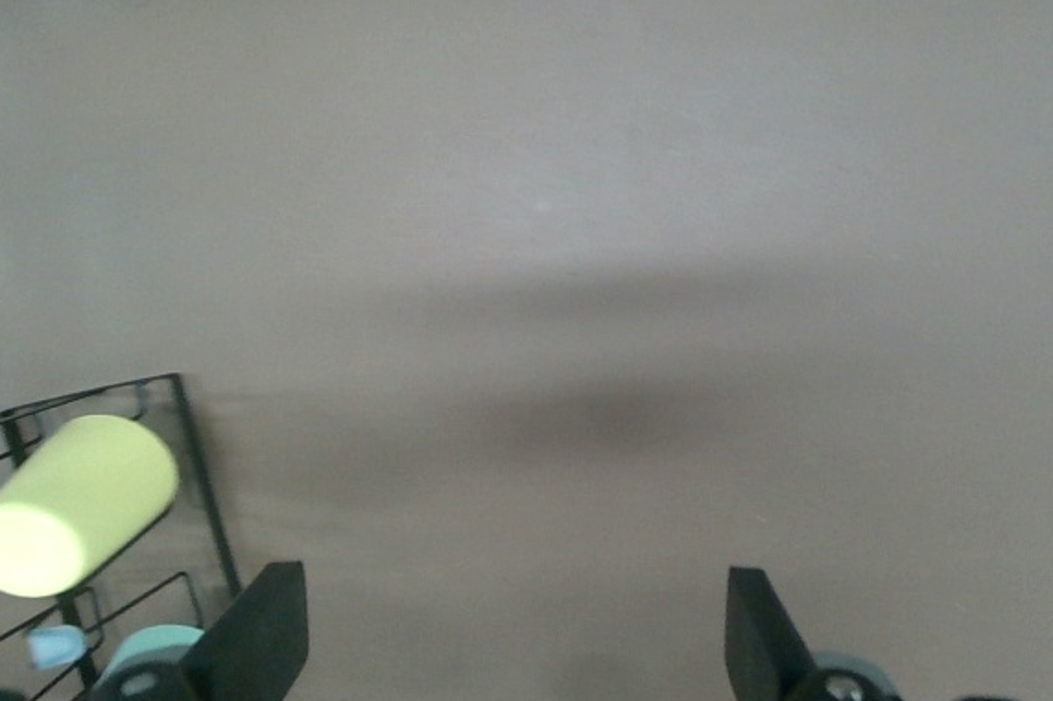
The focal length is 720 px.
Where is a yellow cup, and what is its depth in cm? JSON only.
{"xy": [74, 506], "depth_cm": 36.3}
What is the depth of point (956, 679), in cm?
49.9
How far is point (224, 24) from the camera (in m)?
0.467
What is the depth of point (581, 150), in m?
0.466
